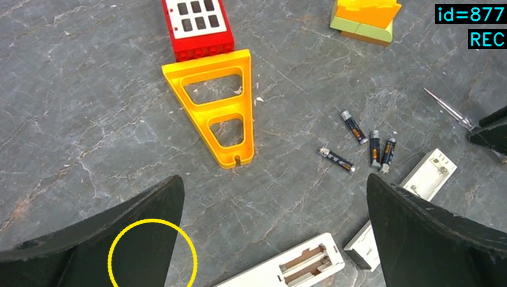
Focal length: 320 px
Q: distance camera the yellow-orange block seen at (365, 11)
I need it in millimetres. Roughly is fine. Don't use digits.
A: three hundred fifty-one millimetres
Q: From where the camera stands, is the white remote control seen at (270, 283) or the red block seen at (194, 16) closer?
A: the white remote control
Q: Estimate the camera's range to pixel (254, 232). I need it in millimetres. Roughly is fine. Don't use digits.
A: three hundred six millimetres
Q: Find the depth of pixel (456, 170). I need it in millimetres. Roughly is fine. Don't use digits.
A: three hundred forty-four millimetres
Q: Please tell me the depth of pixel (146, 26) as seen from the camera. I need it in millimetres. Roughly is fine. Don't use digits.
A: three hundred seventy-four millimetres
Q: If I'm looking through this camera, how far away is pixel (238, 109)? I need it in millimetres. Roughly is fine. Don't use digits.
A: three hundred forty millimetres
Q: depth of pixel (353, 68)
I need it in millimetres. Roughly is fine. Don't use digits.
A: three hundred seventy-eight millimetres
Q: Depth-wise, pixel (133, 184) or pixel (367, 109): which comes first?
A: pixel (133, 184)
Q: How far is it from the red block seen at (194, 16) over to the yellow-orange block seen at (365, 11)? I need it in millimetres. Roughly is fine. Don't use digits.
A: one hundred ninety millimetres
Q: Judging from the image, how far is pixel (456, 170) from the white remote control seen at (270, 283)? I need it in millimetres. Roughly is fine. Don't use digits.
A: two hundred forty-five millimetres
